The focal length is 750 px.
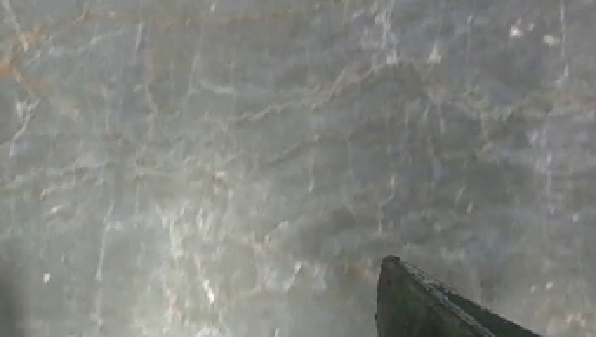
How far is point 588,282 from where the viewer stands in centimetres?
25.0

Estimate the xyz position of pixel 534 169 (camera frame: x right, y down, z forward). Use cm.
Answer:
(7.4, 0.1, 25.4)

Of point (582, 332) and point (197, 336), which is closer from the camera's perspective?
point (582, 332)

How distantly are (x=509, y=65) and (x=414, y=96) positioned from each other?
0.03 m

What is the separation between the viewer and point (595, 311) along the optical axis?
0.818ft

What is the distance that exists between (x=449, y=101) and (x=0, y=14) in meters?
0.18

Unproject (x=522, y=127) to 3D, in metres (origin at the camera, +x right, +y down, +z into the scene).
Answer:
(0.071, -0.013, 0.256)

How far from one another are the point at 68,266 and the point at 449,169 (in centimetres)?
14.6

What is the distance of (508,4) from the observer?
0.848ft

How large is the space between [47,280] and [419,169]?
5.80 inches

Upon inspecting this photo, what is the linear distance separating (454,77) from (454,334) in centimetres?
16.2

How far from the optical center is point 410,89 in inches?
10.35

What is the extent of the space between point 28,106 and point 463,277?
0.18 m

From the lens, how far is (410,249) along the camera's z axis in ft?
0.85

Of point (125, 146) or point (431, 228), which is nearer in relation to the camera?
point (431, 228)

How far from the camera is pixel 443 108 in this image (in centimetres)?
26.0

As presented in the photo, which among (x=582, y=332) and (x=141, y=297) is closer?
(x=582, y=332)

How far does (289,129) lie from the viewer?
0.27 m

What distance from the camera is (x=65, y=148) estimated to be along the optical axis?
0.29m

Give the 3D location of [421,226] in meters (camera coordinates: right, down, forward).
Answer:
(0.040, 0.020, 0.260)

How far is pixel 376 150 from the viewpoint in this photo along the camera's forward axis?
0.26m
